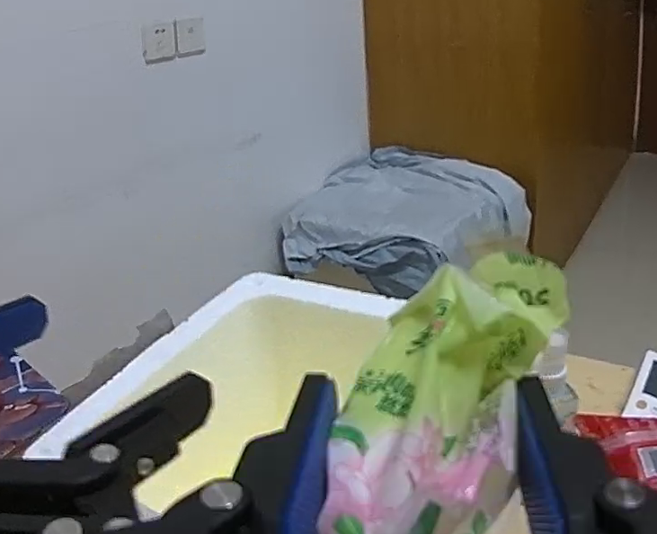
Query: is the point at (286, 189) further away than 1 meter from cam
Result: Yes.
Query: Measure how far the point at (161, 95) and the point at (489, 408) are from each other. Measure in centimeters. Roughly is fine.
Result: ~120 centimeters
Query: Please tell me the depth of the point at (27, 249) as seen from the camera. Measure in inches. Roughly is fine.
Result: I'd say 38 inches.
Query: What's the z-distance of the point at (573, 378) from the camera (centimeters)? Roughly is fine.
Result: 44 centimeters.
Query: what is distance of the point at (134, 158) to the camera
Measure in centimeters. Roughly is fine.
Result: 114 centimeters, roughly.
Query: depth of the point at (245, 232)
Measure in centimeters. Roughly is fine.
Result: Roughly 147 centimeters from the viewpoint.
